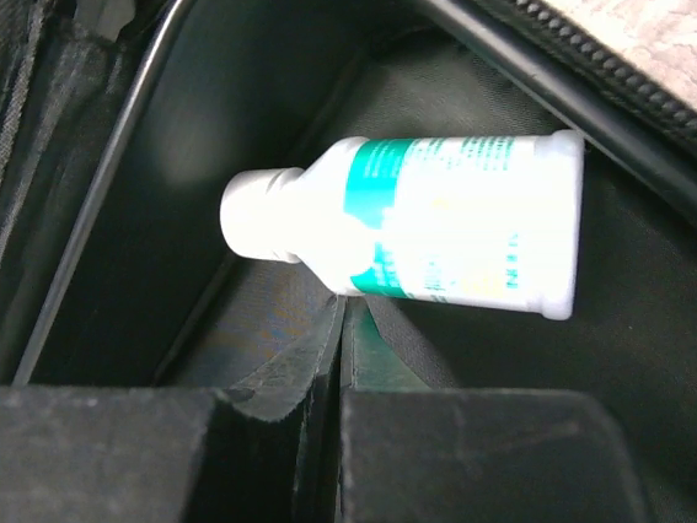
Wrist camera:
The distance from the camera to the surface at 600,381 is 147 mm.
The photo places the surface at 373,57 at a depth of 154 mm.
In this image, the depth of the surface at 413,225 is roughly 110 mm.
The surface at 352,335 appears at a camera distance of 107 mm.
In terms of distance to the camera, between the surface at 277,309 and the surface at 362,248 the larger belongs to the surface at 277,309.
The surface at 352,335 and the surface at 94,309 are 88 mm apart.
The z-distance from the camera to the surface at 94,309 is 149 mm.
